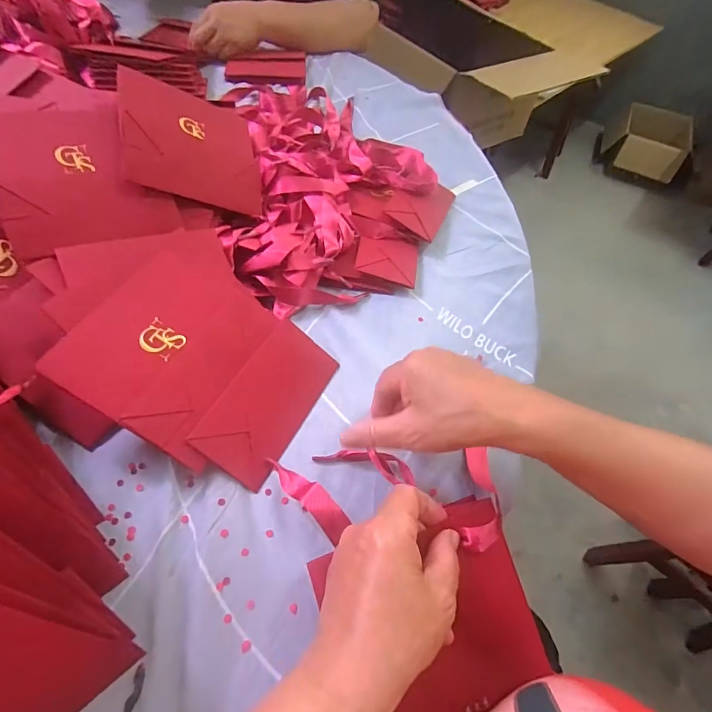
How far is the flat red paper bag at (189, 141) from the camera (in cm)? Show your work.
Edge pixels: (119, 67), (260, 214)
Real size ≈ 21.8 cm
Size in pixels = √((260 − 119)² + (214 − 67)²) = 204 px
Focal length ≈ 410 px
Distance from the camera = focal length × real size ÷ size in pixels = 410 × 21.8 ÷ 204 = 43.8 cm
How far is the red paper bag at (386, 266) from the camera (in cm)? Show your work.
Edge pixels: (356, 253), (417, 268)
Real size ≈ 7.2 cm
Size in pixels = √((417 − 356)² + (268 − 253)²) = 63 px
Distance from the camera = focal length × real size ÷ size in pixels = 410 × 7.2 ÷ 63 = 46.9 cm
